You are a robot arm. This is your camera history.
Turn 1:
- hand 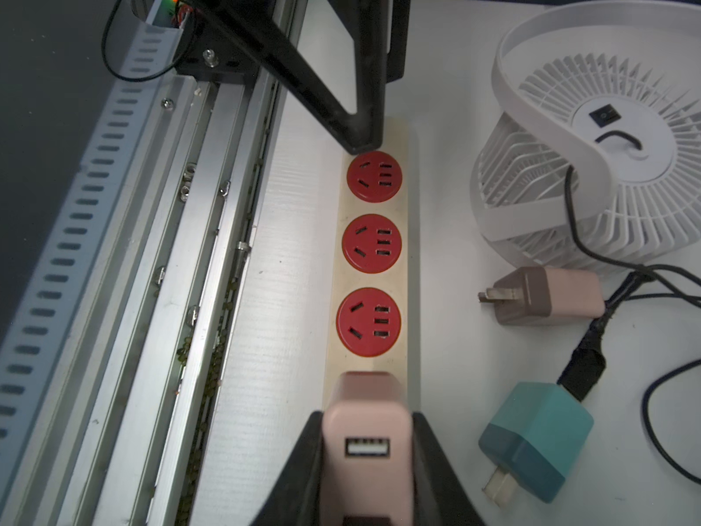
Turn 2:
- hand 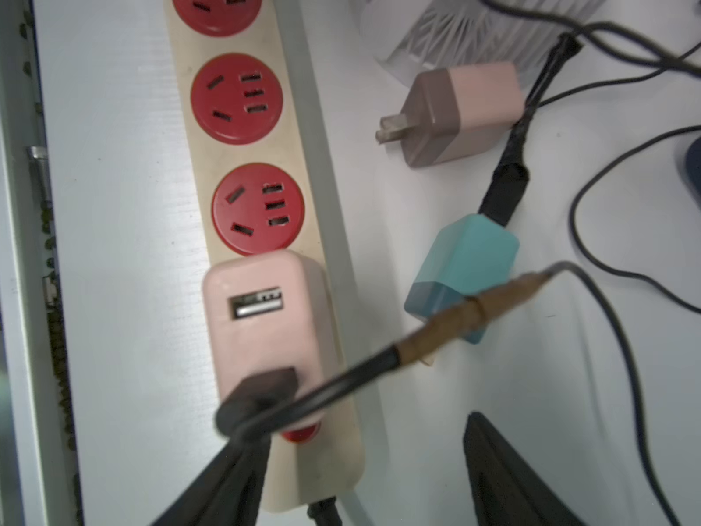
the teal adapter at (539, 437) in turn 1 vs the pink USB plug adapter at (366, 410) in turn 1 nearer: pink USB plug adapter
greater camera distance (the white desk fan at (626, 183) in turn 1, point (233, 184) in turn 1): point (233, 184) in turn 1
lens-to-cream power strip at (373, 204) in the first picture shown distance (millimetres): 191
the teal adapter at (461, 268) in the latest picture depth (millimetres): 117
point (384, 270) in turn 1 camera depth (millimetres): 177
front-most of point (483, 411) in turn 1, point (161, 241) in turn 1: point (483, 411) in turn 1
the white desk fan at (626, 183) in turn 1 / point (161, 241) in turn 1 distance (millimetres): 295
